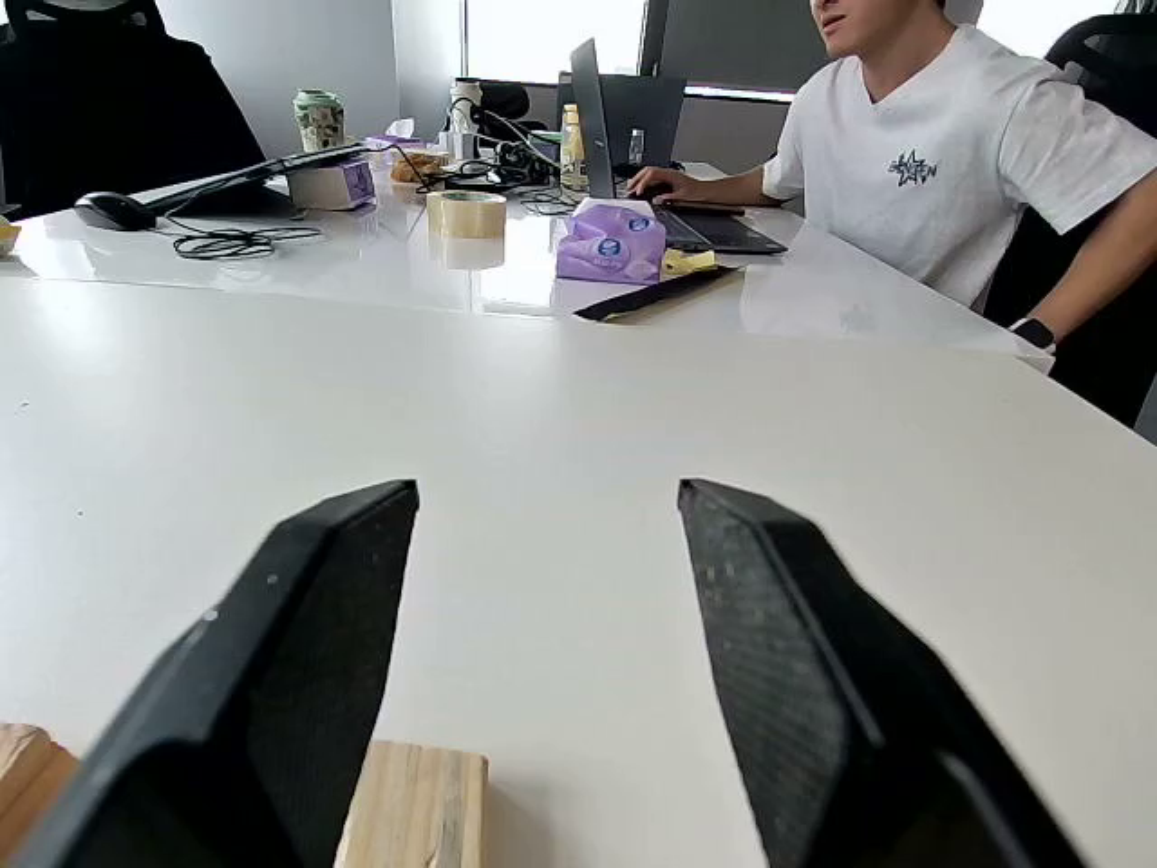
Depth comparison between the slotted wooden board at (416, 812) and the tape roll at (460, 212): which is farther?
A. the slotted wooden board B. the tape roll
B
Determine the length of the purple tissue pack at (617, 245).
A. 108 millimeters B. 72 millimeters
A
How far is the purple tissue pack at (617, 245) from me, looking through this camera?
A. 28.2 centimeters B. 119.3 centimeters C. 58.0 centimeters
C
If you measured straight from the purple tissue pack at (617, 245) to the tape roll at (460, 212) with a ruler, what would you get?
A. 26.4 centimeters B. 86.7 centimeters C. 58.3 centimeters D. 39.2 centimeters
A
